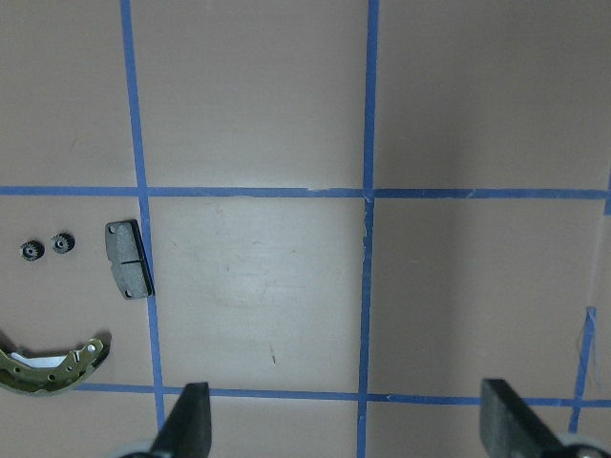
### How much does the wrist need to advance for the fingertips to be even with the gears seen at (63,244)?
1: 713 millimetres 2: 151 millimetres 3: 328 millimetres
3

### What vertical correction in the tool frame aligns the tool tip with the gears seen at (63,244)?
5 millimetres up

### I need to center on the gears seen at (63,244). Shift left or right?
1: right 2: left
2

